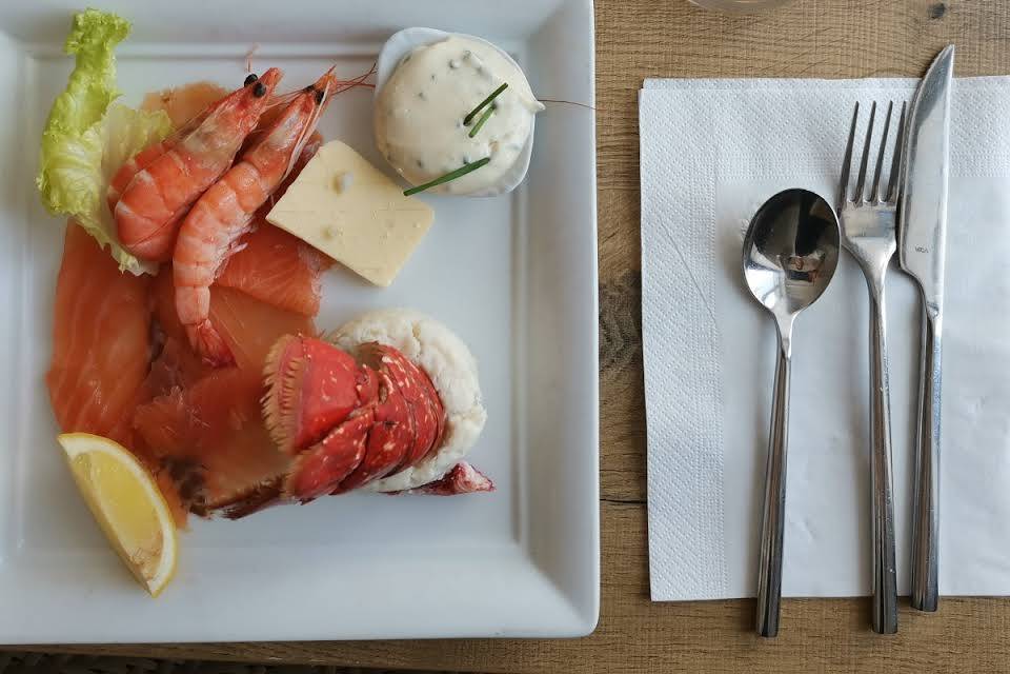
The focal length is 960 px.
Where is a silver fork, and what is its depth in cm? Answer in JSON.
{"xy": [876, 258], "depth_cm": 37.0}
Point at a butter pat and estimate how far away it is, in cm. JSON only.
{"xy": [352, 214], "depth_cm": 36.4}
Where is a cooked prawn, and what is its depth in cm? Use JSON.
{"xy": [238, 214], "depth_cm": 36.1}
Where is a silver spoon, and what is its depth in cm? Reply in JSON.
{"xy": [785, 294], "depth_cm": 36.9}
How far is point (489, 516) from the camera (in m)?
0.371
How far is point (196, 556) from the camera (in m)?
0.363
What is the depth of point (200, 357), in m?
0.363
